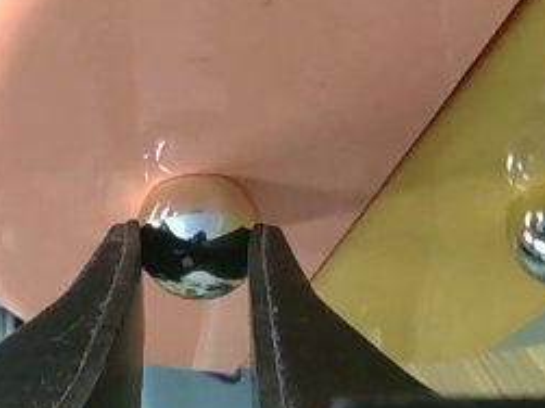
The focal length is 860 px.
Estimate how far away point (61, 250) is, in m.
0.171
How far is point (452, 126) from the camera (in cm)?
15.9
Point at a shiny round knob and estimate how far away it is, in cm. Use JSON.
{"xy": [198, 215], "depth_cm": 14.7}
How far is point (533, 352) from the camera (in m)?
0.395
